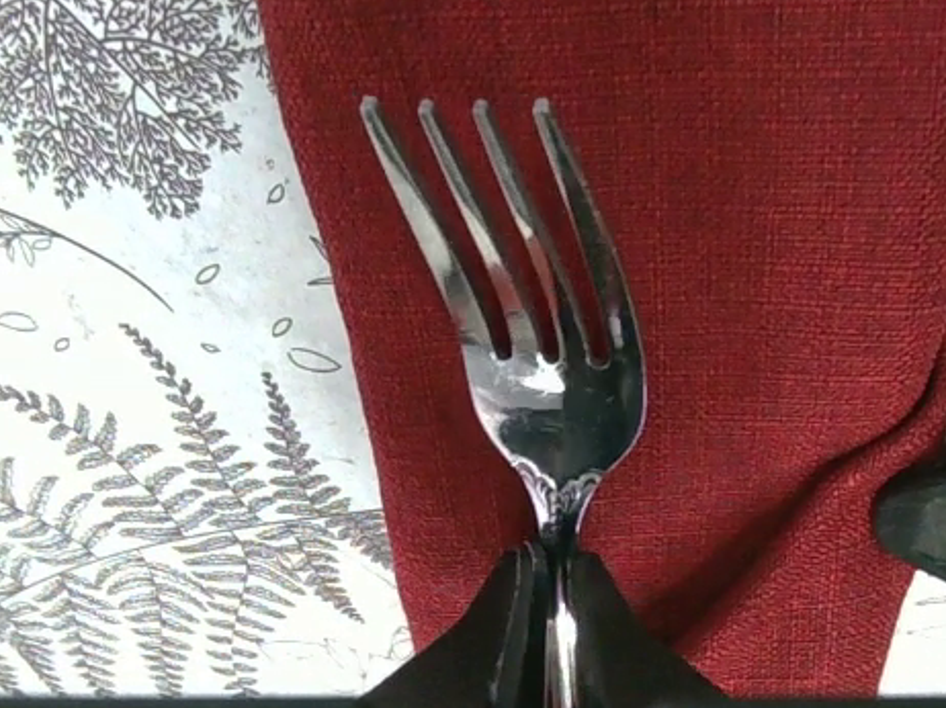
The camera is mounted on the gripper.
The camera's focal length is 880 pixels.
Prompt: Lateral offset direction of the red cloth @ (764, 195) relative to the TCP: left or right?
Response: right

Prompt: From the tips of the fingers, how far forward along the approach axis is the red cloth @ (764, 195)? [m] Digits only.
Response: 0.031

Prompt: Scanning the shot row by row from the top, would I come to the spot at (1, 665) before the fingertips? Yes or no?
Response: No

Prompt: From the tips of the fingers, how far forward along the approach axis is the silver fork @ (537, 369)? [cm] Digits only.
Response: 1.0

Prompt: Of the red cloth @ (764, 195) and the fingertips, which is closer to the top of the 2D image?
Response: The red cloth @ (764, 195)

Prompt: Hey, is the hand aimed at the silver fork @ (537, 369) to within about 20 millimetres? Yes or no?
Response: No

